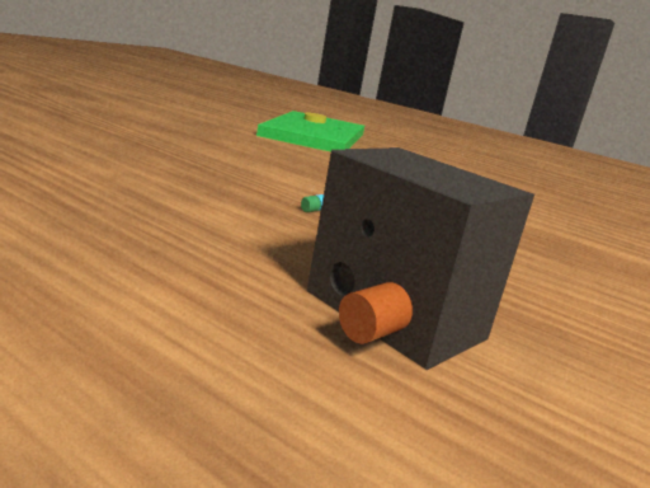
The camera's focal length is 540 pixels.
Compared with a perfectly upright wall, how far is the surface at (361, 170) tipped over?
1 deg
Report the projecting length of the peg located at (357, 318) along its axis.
0.02 meters
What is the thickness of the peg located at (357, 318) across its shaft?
0.02 meters
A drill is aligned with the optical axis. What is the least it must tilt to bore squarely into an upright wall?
21 deg
